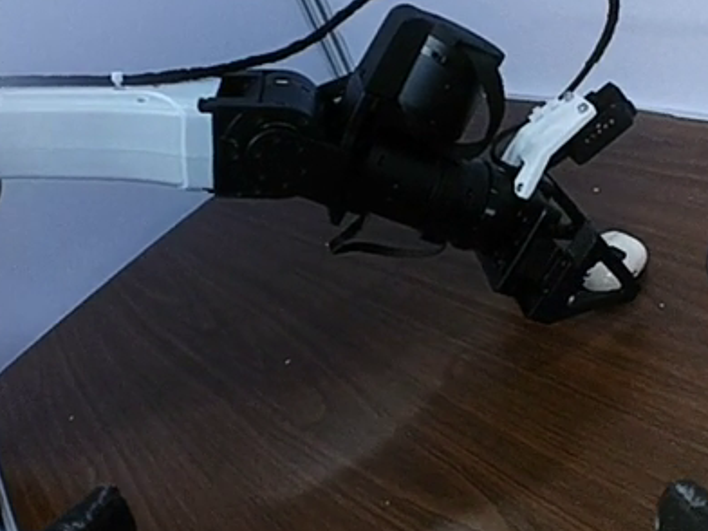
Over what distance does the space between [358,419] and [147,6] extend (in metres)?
0.624

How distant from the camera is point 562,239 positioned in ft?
1.198

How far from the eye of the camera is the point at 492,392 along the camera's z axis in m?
0.400

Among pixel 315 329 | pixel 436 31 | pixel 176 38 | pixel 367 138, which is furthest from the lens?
pixel 176 38

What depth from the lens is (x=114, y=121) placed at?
31.6cm

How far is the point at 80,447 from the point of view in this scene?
52.1 cm

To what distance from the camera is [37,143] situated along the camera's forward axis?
0.317 metres

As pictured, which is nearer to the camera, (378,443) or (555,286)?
(555,286)

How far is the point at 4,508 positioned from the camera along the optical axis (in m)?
0.491

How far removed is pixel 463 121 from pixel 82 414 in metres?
0.459

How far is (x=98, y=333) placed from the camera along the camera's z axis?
665 mm

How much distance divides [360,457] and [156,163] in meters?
0.230

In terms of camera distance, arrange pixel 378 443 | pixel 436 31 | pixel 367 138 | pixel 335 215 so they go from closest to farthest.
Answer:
pixel 436 31 < pixel 367 138 < pixel 335 215 < pixel 378 443

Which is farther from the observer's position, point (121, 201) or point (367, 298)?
point (121, 201)

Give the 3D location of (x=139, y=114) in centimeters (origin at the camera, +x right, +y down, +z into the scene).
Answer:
(-11.8, -8.0, 31.5)

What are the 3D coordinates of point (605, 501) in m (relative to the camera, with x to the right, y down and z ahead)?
(0.138, 0.135, 0.307)

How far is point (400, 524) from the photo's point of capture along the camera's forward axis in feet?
1.153

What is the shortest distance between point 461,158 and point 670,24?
0.322 m

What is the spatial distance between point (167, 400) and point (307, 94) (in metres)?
0.322

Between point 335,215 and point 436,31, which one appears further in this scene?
point 335,215

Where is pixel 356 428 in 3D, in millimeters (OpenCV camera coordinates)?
(1, 115, 423)

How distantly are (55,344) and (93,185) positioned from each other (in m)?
0.220

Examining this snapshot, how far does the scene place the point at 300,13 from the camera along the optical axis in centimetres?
89.6
